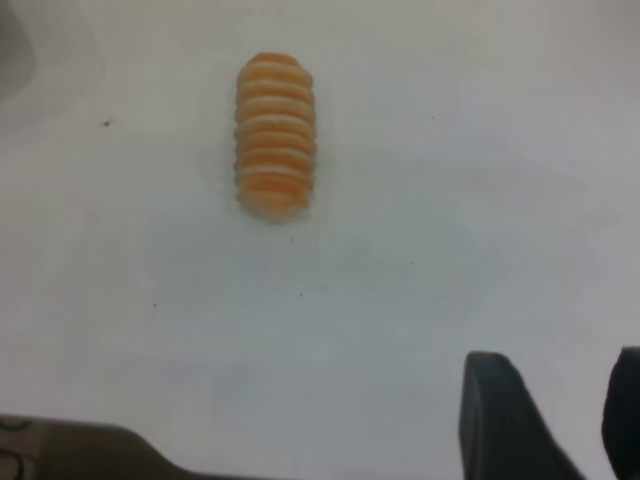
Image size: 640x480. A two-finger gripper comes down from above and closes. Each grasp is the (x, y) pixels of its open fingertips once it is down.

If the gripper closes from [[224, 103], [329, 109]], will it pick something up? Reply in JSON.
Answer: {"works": true}

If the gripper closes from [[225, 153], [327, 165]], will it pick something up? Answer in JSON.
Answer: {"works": true}

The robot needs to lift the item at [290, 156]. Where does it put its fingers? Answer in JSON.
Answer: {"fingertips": [[222, 140], [327, 140]]}

